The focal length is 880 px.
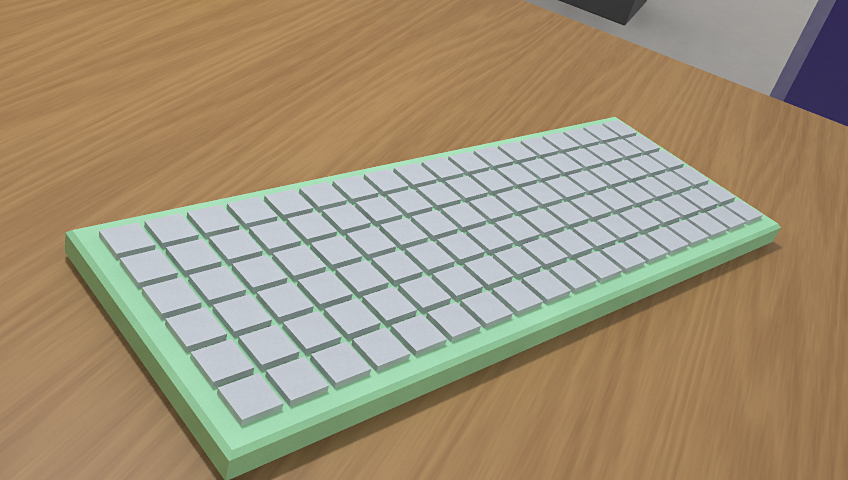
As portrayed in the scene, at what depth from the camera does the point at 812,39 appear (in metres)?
1.91

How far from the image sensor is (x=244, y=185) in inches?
16.84

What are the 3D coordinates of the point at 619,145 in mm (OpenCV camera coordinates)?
(118, -57, 529)

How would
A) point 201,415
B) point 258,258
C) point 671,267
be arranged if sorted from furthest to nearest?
point 671,267 → point 258,258 → point 201,415

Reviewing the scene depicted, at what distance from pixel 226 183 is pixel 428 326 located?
139 mm

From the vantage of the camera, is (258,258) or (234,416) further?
(258,258)

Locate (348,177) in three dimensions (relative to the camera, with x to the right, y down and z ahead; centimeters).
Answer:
(-3.7, -3.0, 42.4)

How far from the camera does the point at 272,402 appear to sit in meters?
0.29

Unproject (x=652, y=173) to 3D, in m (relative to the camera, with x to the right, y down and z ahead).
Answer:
(0.133, -0.039, 0.510)

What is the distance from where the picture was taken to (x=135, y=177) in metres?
0.41

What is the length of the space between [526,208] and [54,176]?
22.4 cm

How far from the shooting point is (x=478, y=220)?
0.42 metres

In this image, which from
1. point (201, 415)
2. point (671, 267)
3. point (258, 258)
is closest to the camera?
point (201, 415)

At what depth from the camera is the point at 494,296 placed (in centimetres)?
37.4

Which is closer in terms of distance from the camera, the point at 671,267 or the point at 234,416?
the point at 234,416

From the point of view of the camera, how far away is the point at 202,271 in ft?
1.14

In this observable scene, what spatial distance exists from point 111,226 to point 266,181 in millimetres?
97

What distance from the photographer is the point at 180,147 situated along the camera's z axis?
1.449 feet

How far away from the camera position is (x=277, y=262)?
1.183ft

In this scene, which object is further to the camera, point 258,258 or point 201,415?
point 258,258

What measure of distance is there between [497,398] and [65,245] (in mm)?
184

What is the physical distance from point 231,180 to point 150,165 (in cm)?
3.9

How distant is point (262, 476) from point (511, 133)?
0.31 metres
